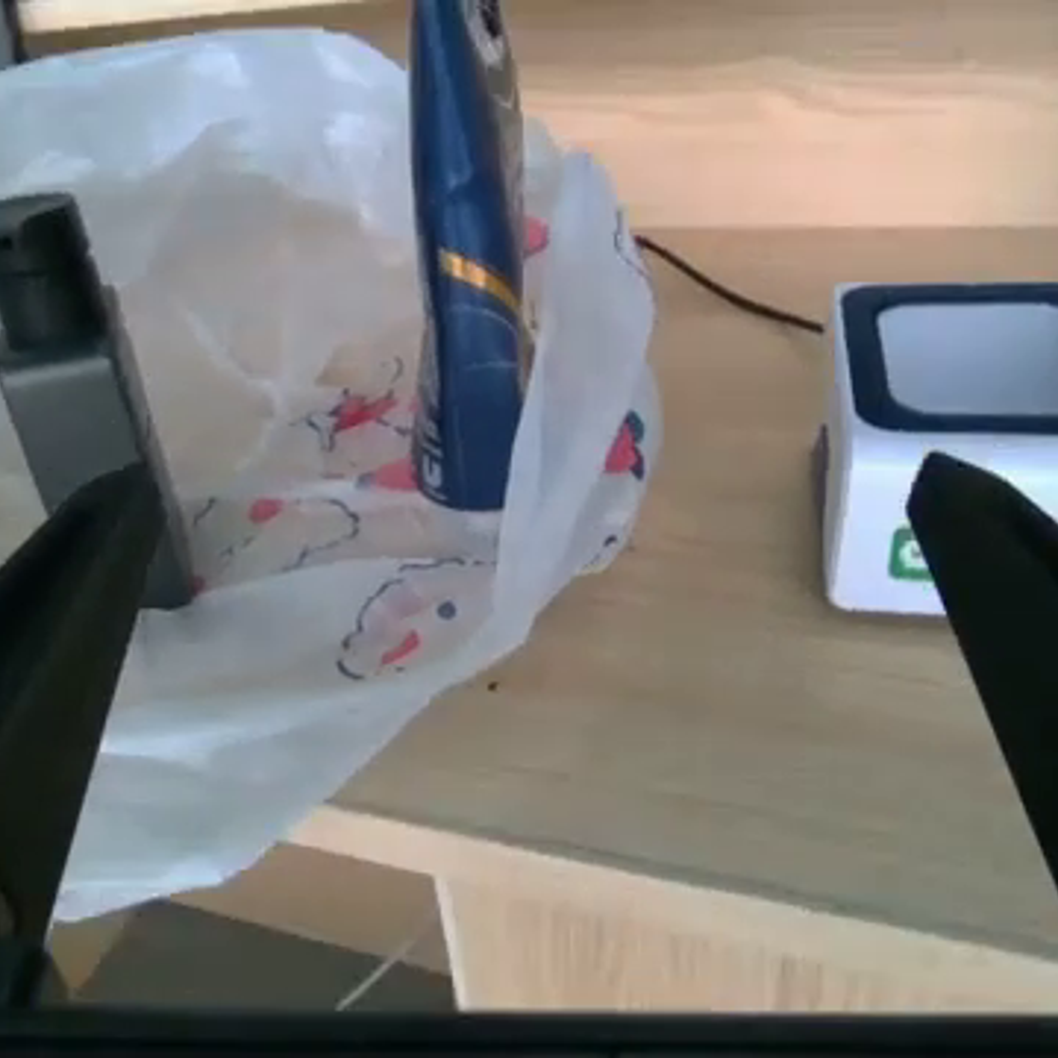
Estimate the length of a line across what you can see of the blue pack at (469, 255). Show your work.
Actual size ≈ 2.9 cm
Edges: (423, 255), (522, 255)
Size in pixels = 522 − 423 = 99 px
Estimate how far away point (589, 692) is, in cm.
29.2
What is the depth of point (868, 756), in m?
0.263
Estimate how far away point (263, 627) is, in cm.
32.0
